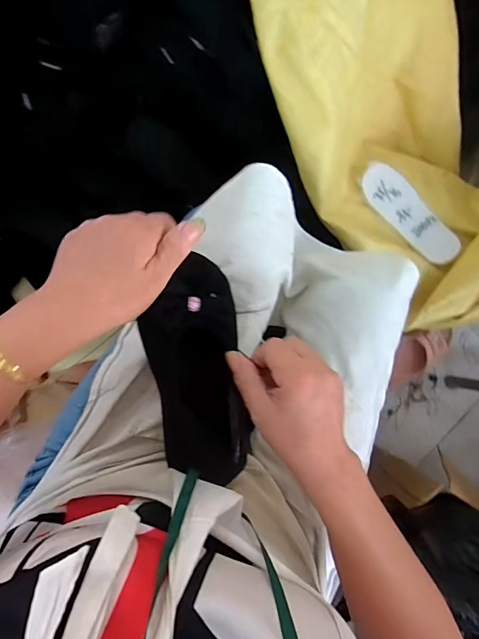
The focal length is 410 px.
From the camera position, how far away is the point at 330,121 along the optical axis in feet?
1.889

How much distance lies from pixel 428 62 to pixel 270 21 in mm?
329

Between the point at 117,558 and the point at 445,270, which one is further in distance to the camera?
the point at 445,270

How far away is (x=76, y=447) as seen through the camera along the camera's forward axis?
1.382 ft

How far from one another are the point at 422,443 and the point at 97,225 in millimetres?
891

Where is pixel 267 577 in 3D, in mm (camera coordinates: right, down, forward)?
(19, 172, 272)

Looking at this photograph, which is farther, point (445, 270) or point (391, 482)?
point (391, 482)

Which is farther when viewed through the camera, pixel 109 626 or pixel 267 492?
pixel 267 492

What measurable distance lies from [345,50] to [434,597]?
66.4 centimetres

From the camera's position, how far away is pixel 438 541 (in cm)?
57.7

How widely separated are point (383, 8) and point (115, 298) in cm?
64.7

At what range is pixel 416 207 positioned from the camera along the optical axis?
2.167ft

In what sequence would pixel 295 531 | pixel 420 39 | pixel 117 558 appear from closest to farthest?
1. pixel 117 558
2. pixel 295 531
3. pixel 420 39

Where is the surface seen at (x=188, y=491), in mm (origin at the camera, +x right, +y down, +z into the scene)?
(-37, 124, 293)

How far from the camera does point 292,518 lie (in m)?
0.431

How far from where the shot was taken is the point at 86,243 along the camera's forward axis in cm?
30.1

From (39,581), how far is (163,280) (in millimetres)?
198

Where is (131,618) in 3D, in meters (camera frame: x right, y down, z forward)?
(-0.055, 0.151, 0.206)

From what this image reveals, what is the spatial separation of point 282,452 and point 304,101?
18.35 inches

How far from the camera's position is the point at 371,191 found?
2.193 feet

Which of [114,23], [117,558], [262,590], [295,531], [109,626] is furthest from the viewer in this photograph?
[114,23]

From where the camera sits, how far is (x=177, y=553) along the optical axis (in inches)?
9.63

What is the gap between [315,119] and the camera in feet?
1.846
